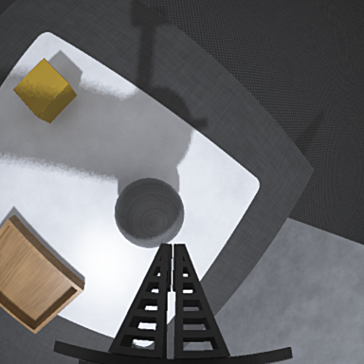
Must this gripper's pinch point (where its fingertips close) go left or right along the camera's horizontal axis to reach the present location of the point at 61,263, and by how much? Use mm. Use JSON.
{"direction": "left", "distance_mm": 135}

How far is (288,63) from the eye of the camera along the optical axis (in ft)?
3.412

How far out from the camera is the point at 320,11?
3.611 ft

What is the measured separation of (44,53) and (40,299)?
293 mm

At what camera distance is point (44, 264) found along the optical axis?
206mm

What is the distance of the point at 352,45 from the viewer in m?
1.236

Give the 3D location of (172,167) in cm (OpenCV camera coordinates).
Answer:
(-1.1, -1.6, 24.0)

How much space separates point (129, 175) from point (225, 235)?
14.0cm

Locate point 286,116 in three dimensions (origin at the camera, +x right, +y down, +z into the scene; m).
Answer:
(0.574, -0.363, 1.065)

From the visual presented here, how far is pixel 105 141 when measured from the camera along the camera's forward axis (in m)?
0.217

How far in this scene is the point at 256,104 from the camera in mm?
263

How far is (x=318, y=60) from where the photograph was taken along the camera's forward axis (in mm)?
1111

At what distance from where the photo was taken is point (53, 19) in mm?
178

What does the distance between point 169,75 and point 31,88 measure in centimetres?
14.8

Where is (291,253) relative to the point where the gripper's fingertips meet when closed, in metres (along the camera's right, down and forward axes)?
(0.346, 0.189, 0.482)

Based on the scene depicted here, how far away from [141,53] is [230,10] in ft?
3.567

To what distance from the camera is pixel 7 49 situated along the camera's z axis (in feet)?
0.547

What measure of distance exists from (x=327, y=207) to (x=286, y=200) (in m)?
1.277

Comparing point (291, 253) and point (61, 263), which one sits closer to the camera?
point (61, 263)

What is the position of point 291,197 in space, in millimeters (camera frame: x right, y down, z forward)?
(163, 23, 297)

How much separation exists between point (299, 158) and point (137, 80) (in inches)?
9.80
